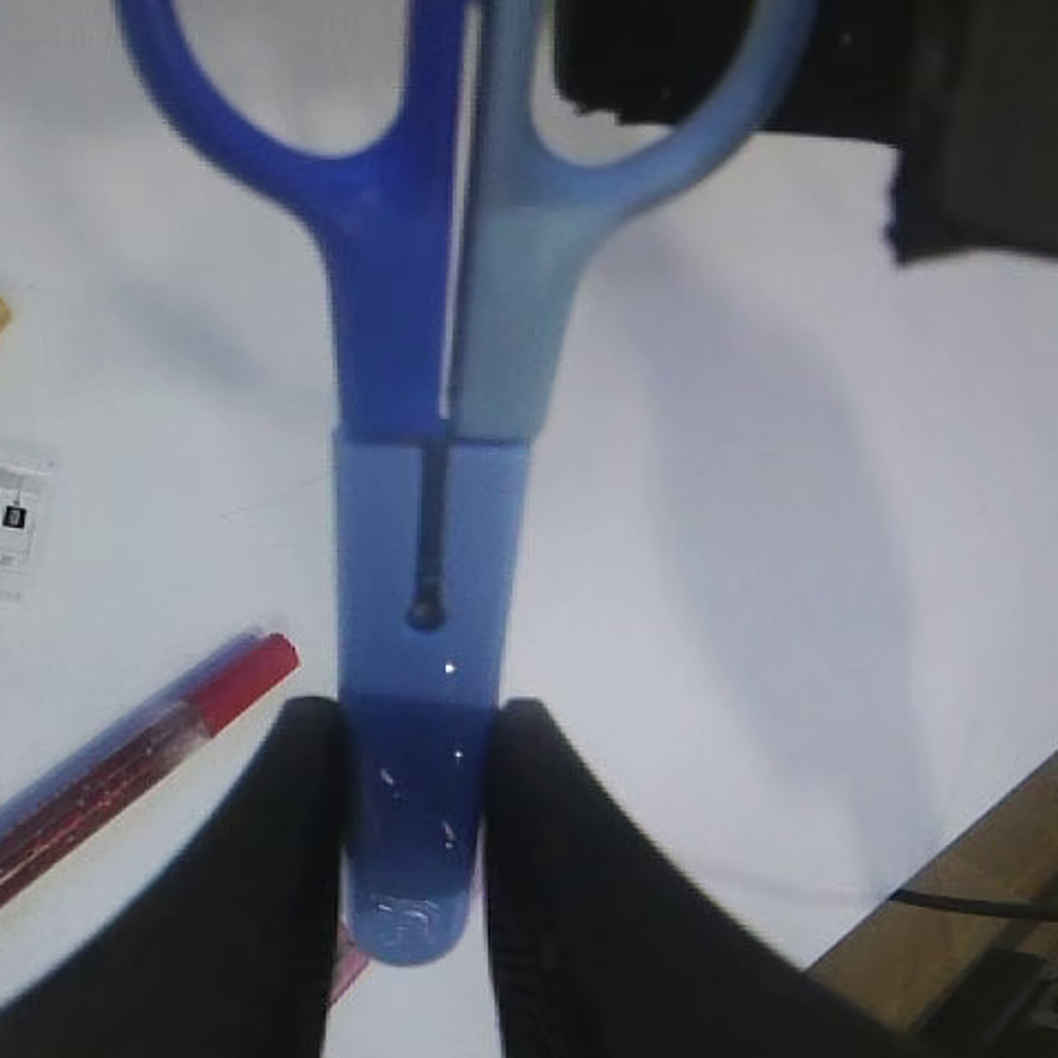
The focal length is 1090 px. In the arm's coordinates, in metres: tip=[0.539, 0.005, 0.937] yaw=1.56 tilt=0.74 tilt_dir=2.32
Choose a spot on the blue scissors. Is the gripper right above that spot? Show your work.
Blue scissors: at (426, 327)
Spot straight below the gripper: (415, 776)
Gap right in the picture ~ -0.019 m
Gap up in the picture ~ 0.042 m
Picture right, in the arm's axes = (cos(yaw), sin(yaw)) = (cos(1.56), sin(1.56)) = (0.011, 1.000)
Picture up, in the arm's axes = (-sin(yaw), cos(yaw)) = (-1.000, 0.011)
Move = gap right * picture right + gap up * picture up = -0.019 * (0.011, 1.000) + 0.042 * (-1.000, 0.011) = (-0.042, -0.019) m
New position = tip + move = (0.539, 0.005) + (-0.042, -0.019) = (0.497, -0.014) m
Distance to move = sqrt((-0.042)**2 + (-0.019)**2) = 0.046 m
Lined up (within 0.02 m)? 0.046 >= 0.02, so no
